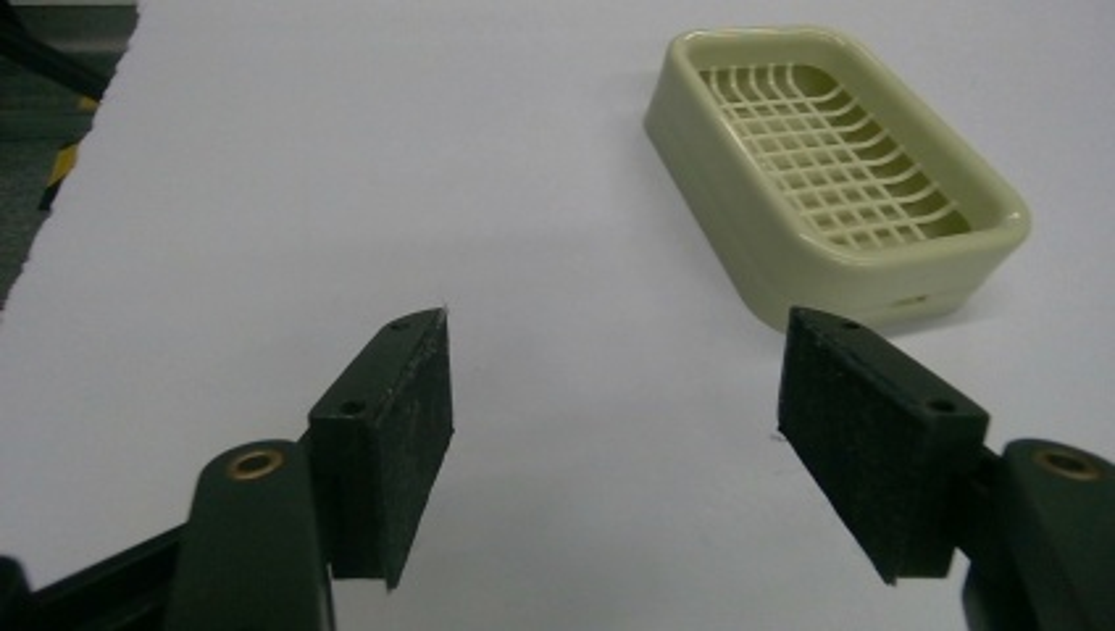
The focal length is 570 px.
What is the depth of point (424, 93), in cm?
22.8
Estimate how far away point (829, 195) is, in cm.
19.5
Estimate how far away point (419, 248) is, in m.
0.181
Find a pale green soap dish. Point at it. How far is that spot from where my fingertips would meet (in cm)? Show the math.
Where the fingertips would meet: pixel (606, 353), depth ≈ 11.4 cm
Pale green soap dish: pixel (861, 216), depth ≈ 18.8 cm
Forward = object depth − fingertip depth = 18.8 − 11.4 = 7.4 cm
Right of the fingertips ≈ 9.1 cm
Down from the fingertips ≈ -4.0 cm
Straight-line distance = √(forward² + right² + down²) = √(7.4² + 9.1² + (-4.0)²) = 12.4 cm
